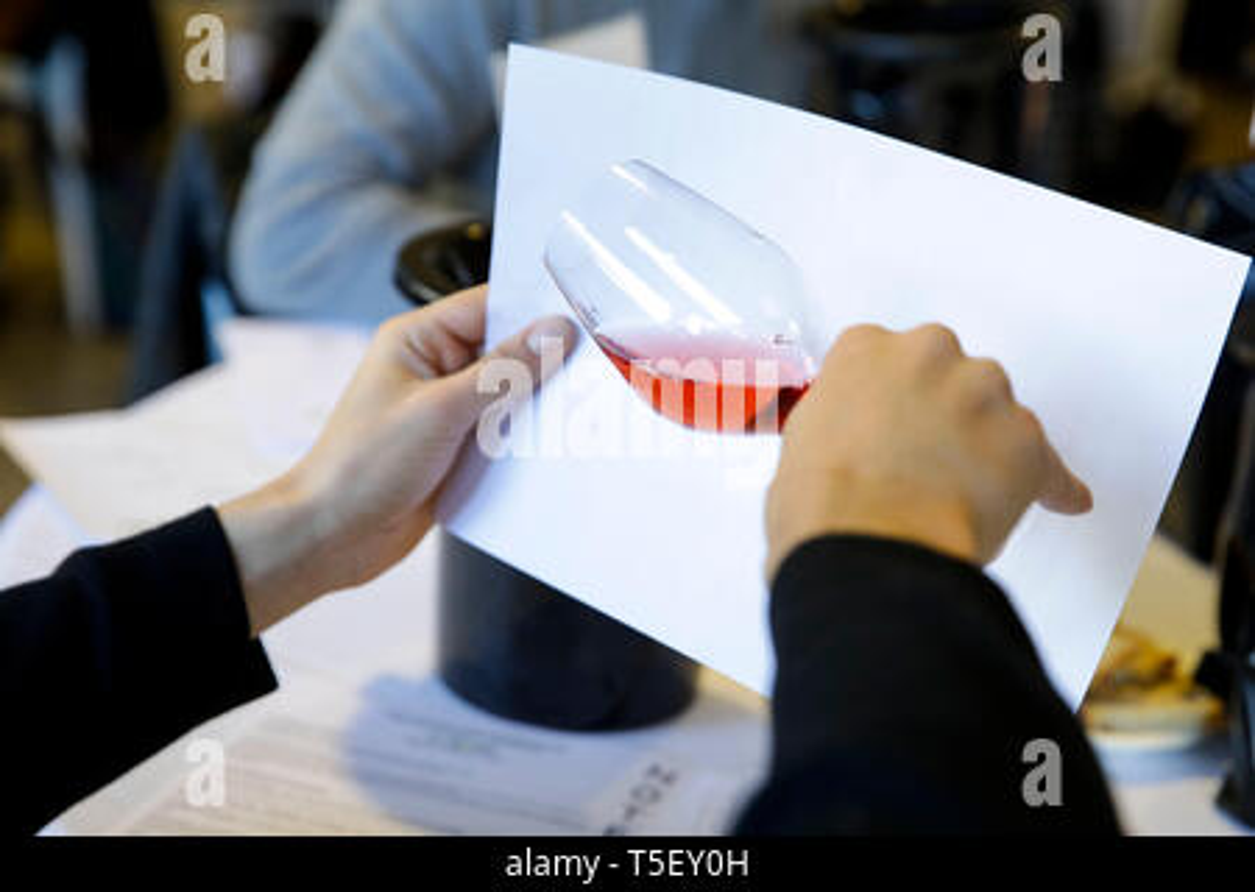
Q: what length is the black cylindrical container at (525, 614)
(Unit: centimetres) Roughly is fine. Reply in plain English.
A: My estimate is 22 cm.
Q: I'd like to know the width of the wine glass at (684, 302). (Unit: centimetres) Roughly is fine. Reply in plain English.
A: Looks like 7 cm.
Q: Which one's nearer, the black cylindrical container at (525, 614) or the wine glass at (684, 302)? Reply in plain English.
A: The wine glass is the nearer one.
